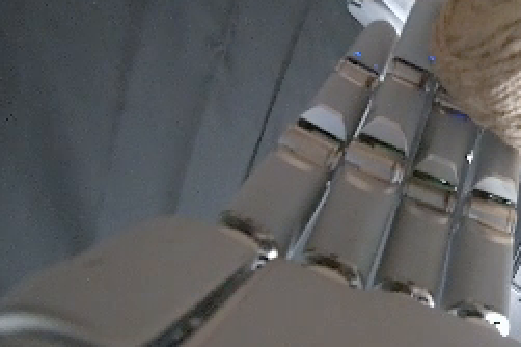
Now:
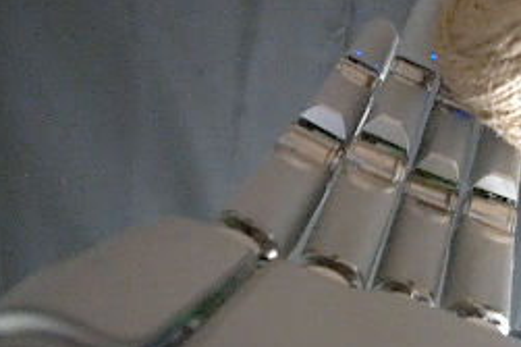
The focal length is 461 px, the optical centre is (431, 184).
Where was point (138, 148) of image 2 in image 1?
[17, 138]
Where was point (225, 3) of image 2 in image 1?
[112, 12]
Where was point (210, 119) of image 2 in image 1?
[94, 116]
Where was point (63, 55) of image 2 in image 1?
out of view
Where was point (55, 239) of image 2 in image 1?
out of view
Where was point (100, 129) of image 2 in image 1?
out of view
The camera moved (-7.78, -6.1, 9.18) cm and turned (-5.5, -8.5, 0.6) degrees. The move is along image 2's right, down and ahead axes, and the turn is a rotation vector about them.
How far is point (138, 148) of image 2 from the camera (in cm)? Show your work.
Match in image 1: (17, 138)
Lens distortion: small
Corrected for the turn = (17, 138) rotated by (5.5, 8.5, -0.6) degrees = (122, 104)
Parallax in y = 104 − 148 = -44 px
Pixels from centre = 104 − 184 = -80 px
Depth = (focal length × move down − pixels from centre × move ahead) ÷ parallax = (461 × (-6.1) − (-80) × 9.18) ÷ (-44) = (-2812.1 − (-734.4)) ÷ (-44) = -2077.7 ÷ (-44) = 47.2 cm
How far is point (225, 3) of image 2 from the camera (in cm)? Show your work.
Match in image 1: (112, 12)
Lens distortion: small, but non-square pixels can throw off triangulation
Estimated depth ≈ 44.6 cm
